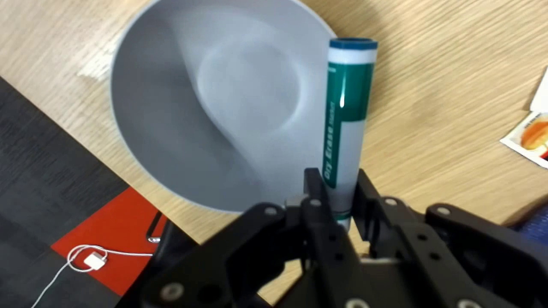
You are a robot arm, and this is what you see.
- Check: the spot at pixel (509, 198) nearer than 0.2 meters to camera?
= no
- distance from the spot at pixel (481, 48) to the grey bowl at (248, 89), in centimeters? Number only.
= 19.1
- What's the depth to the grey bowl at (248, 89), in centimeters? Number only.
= 27.4
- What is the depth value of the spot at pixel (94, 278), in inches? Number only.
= 60.6
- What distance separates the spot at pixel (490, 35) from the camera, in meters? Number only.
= 0.245
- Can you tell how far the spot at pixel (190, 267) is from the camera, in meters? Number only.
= 0.091
